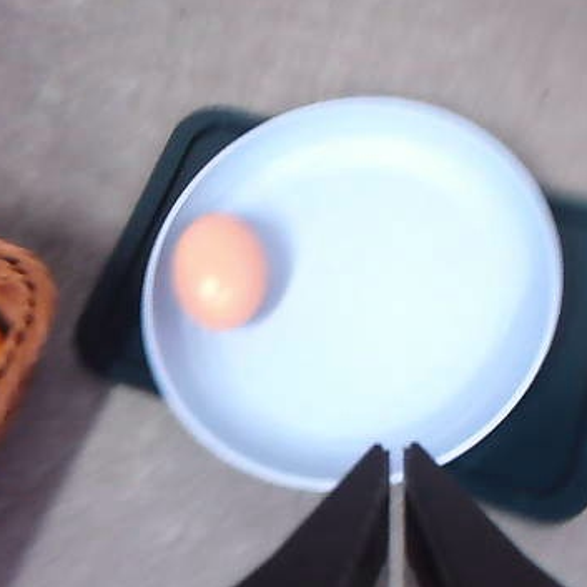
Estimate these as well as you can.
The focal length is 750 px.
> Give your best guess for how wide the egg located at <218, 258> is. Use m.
Best guess: 0.042 metres.
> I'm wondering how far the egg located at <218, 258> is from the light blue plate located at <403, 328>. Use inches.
I get 3.7 inches.
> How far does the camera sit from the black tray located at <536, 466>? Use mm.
Approximately 345 millimetres.
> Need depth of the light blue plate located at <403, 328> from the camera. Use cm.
36.9 centimetres.
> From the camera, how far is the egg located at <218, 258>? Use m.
Maybe 0.347 metres.
